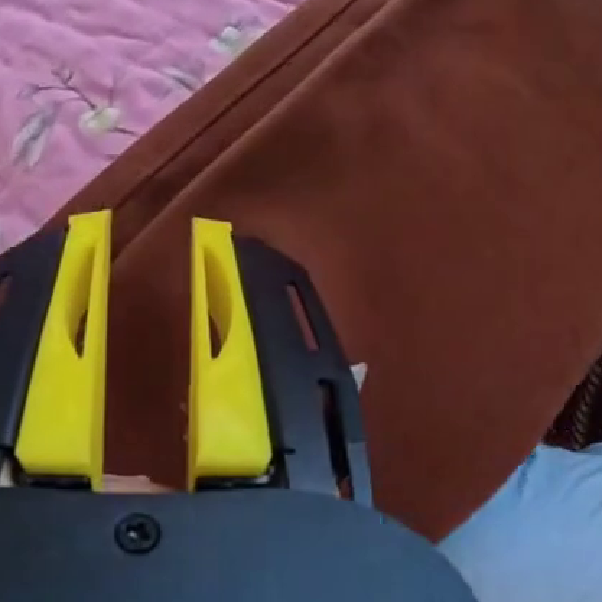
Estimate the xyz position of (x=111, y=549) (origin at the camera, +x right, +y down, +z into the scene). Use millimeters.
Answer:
(-22, 35, 47)

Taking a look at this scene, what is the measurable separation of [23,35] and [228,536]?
39.4 centimetres

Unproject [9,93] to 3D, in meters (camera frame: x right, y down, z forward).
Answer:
(-0.231, -0.167, 0.240)

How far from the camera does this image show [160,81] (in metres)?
0.246

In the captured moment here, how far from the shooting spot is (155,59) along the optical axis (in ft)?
0.813

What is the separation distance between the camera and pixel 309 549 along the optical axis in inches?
2.22

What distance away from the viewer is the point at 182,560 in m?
0.050

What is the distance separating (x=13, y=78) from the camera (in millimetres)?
241

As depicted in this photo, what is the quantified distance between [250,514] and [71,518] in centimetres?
2.5

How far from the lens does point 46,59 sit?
0.243 meters

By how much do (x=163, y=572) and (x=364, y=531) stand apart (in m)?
0.030

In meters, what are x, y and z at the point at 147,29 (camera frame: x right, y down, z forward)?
(-0.107, -0.209, 0.250)

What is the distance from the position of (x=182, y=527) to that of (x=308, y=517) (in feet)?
0.061

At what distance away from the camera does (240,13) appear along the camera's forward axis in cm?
25.7

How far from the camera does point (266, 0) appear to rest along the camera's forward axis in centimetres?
26.1

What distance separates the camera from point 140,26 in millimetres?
251
